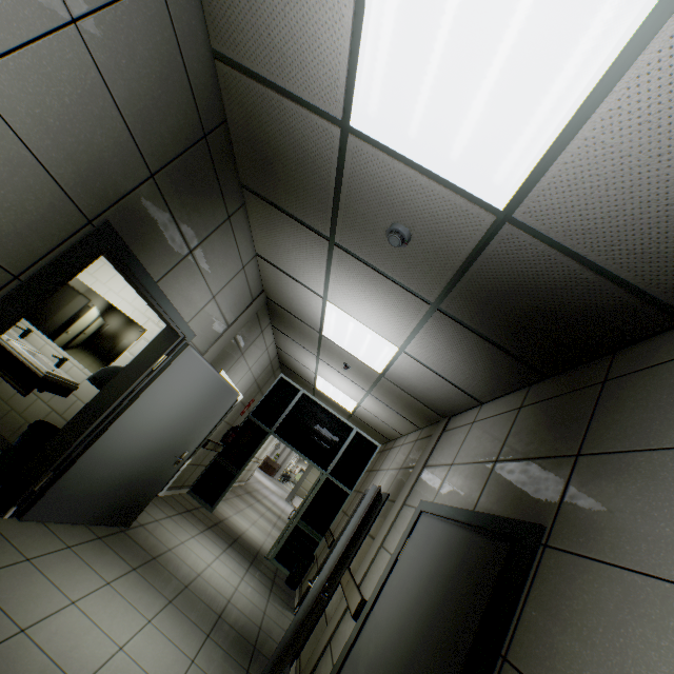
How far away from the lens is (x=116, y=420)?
3.27 meters

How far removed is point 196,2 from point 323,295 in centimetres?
241

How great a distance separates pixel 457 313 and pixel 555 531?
1.48 m

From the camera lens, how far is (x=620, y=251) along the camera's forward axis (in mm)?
1542

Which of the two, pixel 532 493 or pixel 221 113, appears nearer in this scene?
pixel 532 493

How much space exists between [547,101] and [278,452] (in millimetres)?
33695

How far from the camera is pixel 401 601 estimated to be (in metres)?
2.46

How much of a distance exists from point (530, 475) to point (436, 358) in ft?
4.70

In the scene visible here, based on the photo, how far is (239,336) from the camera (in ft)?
16.1

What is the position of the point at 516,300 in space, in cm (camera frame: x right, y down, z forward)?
(114, -23, 213)

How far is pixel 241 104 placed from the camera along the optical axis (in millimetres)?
2229

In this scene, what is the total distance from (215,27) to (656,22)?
6.66 ft

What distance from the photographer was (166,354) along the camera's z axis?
140 inches

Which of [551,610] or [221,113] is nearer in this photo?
[551,610]

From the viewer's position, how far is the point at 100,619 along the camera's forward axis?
259 centimetres

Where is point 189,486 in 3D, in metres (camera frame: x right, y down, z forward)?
(-3.18, 3.20, 7.23)

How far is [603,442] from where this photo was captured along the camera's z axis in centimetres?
164

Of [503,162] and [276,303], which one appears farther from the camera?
[276,303]

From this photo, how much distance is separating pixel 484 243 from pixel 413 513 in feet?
8.69

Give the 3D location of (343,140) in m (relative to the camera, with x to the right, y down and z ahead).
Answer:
(0.04, -1.16, 1.99)

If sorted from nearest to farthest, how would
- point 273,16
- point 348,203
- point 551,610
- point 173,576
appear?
point 551,610 < point 273,16 < point 348,203 < point 173,576

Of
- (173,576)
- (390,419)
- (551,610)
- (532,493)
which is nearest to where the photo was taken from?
(551,610)

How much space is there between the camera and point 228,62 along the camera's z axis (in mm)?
2047
